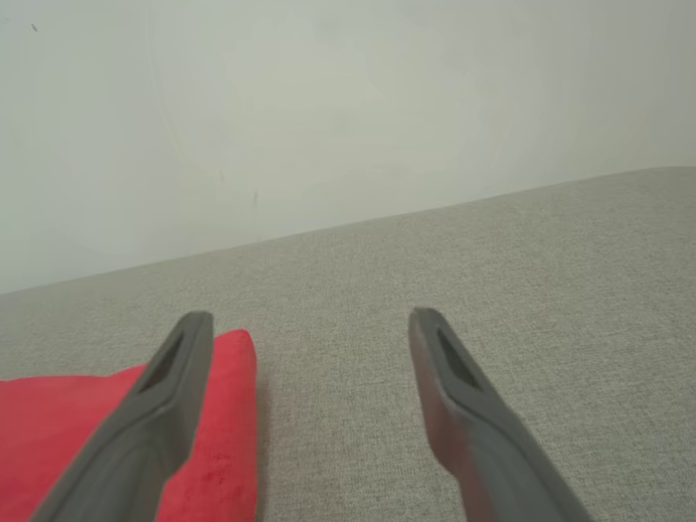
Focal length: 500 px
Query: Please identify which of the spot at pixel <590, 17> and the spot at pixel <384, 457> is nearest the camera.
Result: The spot at pixel <384, 457> is closer.
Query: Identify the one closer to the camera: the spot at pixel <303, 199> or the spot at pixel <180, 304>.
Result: Should be the spot at pixel <180, 304>.
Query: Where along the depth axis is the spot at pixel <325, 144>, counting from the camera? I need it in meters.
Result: It's roughly 0.603 m from the lens.
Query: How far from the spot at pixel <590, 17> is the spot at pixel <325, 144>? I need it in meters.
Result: Straight line: 0.312 m.
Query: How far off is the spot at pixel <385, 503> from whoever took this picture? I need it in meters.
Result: 0.191 m.
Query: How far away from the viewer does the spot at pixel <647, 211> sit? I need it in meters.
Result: I'd say 0.378 m.
